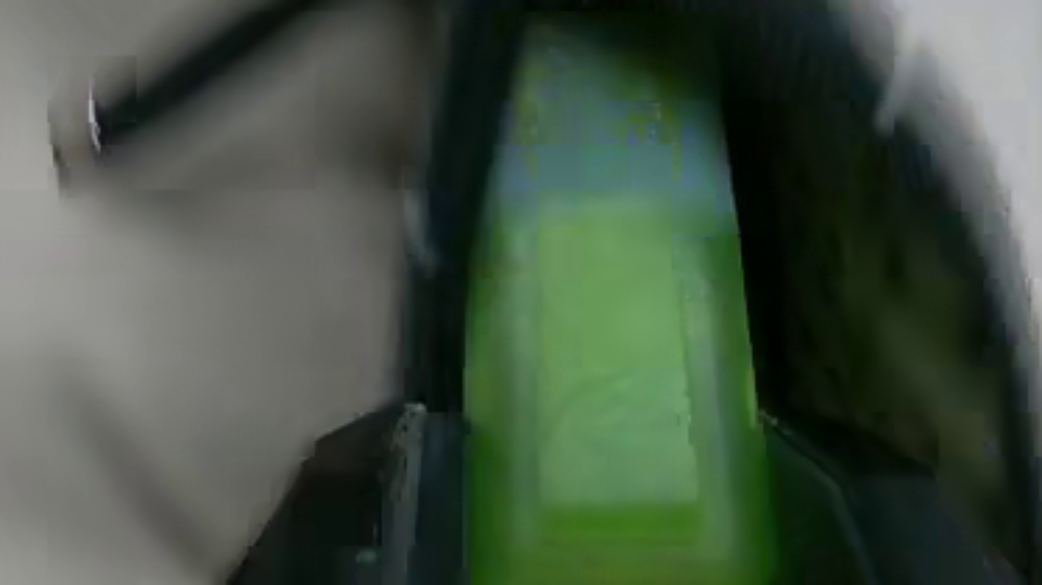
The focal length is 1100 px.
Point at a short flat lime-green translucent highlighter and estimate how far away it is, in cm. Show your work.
Location: (605, 352)
Edge pixels: (469, 325), (744, 316)
Apparent span = √((744 - 469)² + (325 - 316)²) = 275 px
Physical span ≈ 2.4 cm
Depth = focal length · physical span / apparent span = 1100 · 2.4 / 275 = 9.6 cm
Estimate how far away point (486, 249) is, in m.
0.099
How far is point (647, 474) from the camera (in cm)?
8.6
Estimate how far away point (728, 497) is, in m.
0.086
